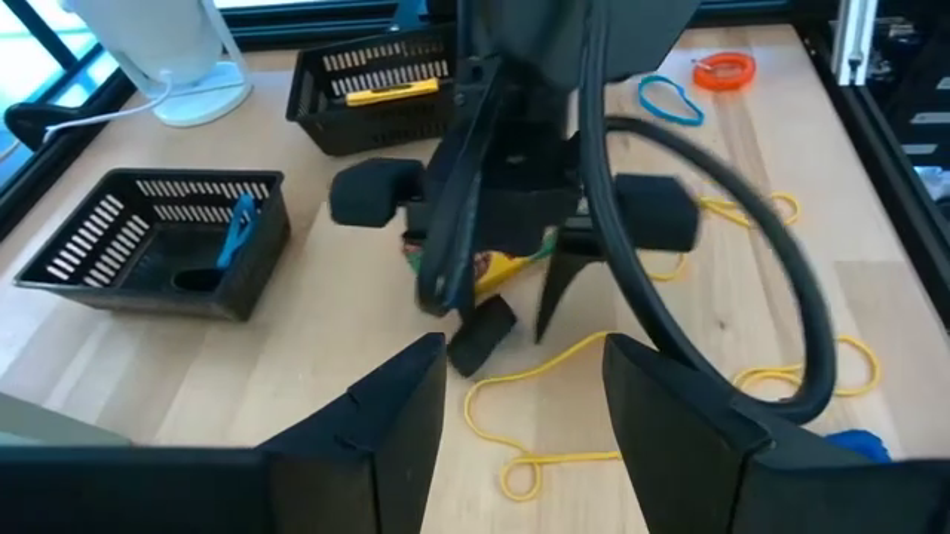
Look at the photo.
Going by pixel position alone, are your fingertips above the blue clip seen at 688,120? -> no
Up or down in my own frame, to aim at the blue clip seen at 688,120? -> up
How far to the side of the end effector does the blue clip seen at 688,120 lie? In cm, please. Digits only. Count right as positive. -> +16.7
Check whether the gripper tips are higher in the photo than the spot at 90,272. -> no
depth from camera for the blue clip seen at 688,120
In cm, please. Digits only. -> 40.9
